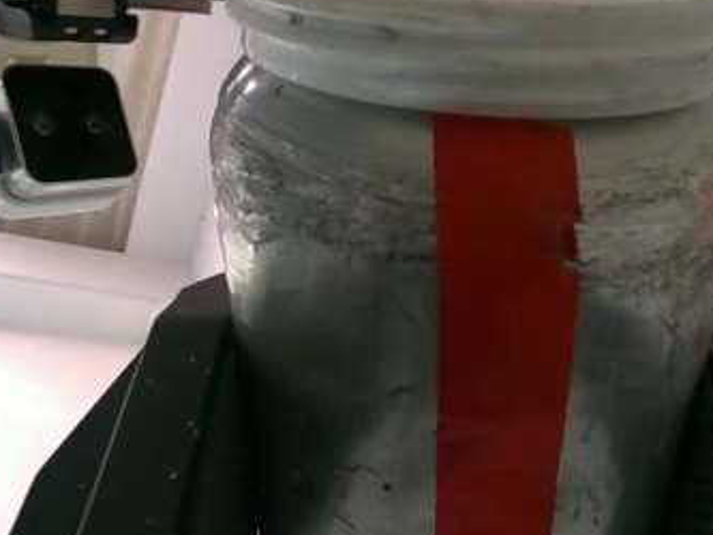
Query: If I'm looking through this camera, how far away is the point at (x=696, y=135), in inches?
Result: 2.5 inches
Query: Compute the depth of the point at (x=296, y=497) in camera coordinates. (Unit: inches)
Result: 3.0 inches
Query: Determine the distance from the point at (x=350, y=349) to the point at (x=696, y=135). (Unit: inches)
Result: 1.2 inches
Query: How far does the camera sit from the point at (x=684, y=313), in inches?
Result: 2.6 inches
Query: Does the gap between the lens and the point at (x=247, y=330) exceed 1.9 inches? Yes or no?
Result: yes
